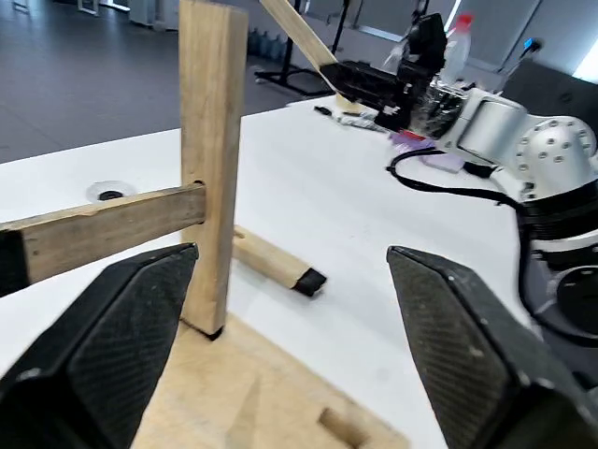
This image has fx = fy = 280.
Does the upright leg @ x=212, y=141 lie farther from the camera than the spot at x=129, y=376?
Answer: Yes.
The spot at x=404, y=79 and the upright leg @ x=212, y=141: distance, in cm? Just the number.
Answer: 19.2
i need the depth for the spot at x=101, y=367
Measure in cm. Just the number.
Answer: 5.4
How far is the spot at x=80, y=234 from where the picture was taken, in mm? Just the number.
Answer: 137
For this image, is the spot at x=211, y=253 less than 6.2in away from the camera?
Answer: No.
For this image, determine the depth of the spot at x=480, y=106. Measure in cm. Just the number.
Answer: 25.9
